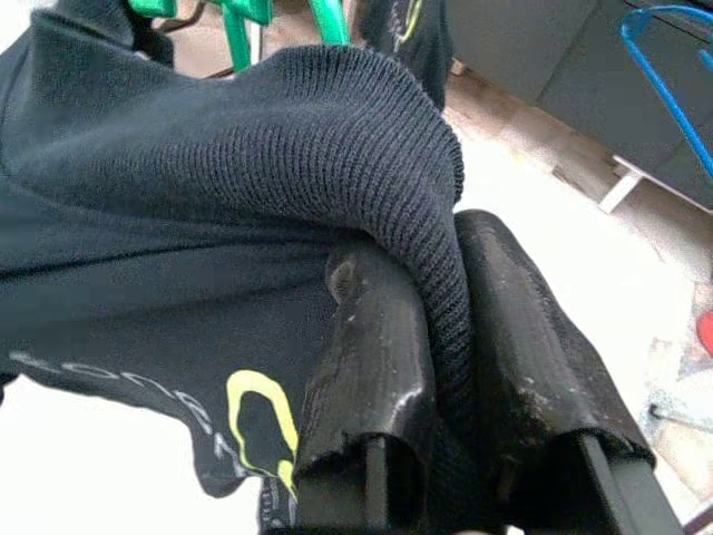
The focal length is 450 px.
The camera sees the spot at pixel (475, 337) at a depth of 7 cm.
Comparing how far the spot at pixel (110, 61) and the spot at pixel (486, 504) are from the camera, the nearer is the spot at pixel (486, 504).
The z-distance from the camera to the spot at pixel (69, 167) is 12 cm.
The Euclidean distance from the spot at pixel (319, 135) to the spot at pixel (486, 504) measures 6 cm.
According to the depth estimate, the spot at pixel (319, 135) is 8 cm from the camera.
